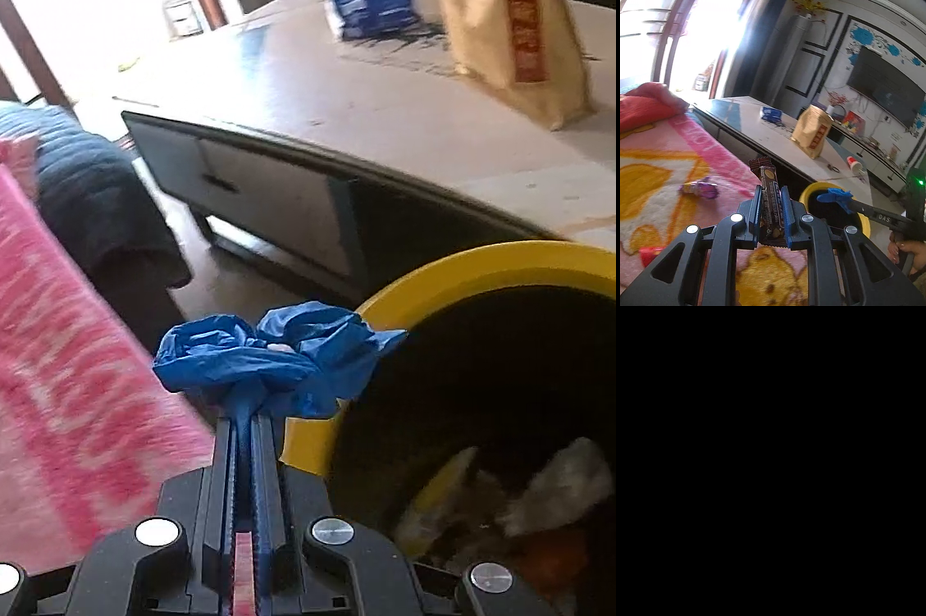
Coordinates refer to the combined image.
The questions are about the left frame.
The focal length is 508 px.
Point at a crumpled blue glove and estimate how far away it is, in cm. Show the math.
Position in the image: (274, 355)
Opposite edges: (161, 383), (392, 351)
Span in pixels = √((392 - 161)² + (383 - 351)²) = 233 px
Actual span ≈ 6.5 cm
Depth = focal length · actual span / span in pixels = 508 · 6.5 / 233 = 14.2 cm
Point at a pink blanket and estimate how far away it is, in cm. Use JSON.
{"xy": [41, 385], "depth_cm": 26.3}
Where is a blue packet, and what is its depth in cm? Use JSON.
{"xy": [373, 7], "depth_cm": 74.1}
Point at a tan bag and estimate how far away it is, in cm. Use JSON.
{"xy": [515, 16], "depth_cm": 39.1}
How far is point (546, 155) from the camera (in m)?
0.43
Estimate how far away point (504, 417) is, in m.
0.35
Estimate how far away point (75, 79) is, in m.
2.38
